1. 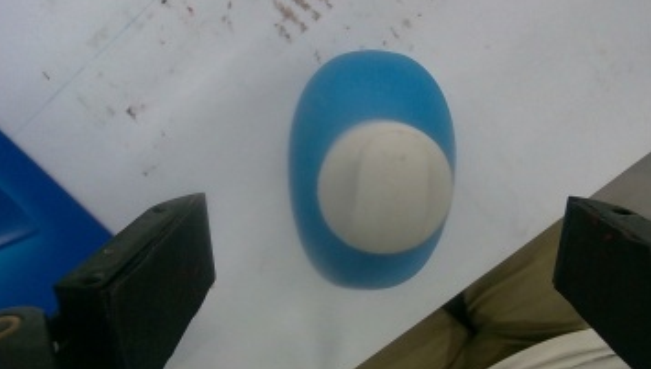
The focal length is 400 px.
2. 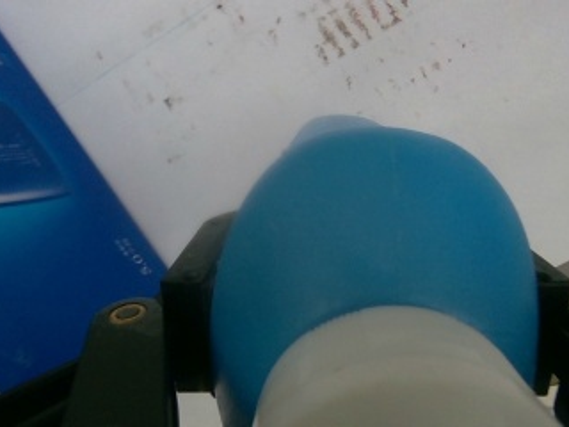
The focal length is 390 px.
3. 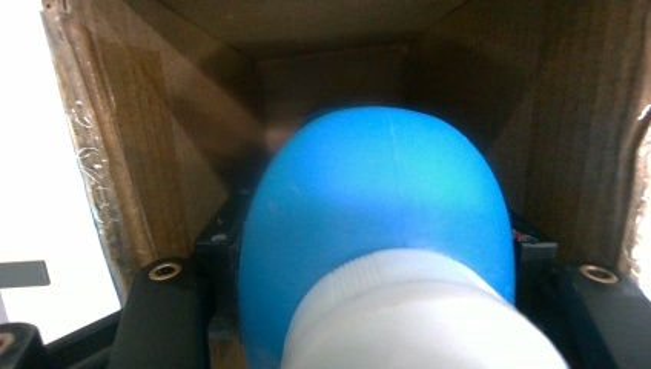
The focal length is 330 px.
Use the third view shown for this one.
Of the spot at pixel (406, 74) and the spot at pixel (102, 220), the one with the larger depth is the spot at pixel (406, 74).
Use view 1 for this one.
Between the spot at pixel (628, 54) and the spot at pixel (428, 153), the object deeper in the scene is the spot at pixel (628, 54).
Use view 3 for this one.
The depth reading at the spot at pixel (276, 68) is 21.3 centimeters.
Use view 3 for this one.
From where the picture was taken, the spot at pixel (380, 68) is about 21.2 centimeters away.
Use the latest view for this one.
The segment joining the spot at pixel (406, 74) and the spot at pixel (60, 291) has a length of 30.5 centimeters.
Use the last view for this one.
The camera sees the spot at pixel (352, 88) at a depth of 21.7 centimeters.
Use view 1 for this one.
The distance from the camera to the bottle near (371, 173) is 8.5 centimeters.
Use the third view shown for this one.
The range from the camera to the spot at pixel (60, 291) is 25.9 centimeters.
